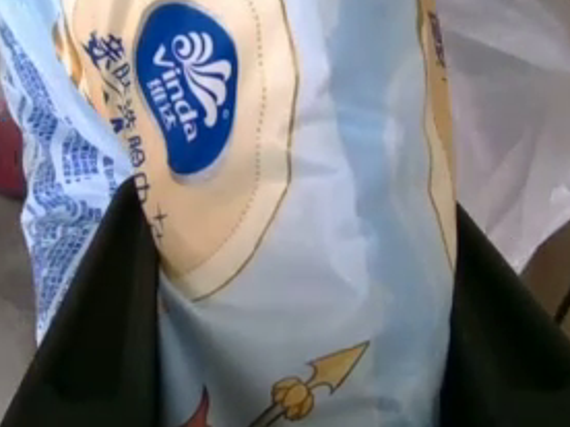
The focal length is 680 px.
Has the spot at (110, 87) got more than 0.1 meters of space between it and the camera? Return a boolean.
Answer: false
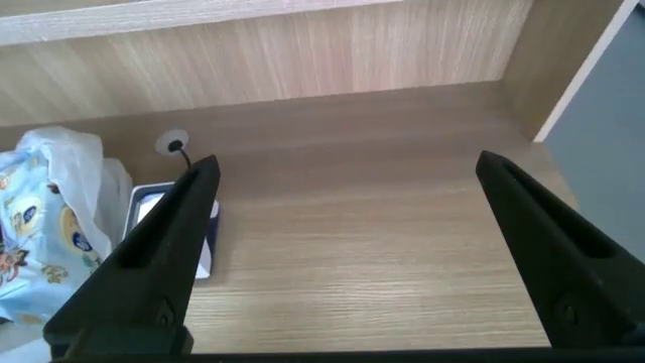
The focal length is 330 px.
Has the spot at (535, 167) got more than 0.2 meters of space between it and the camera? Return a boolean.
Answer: true
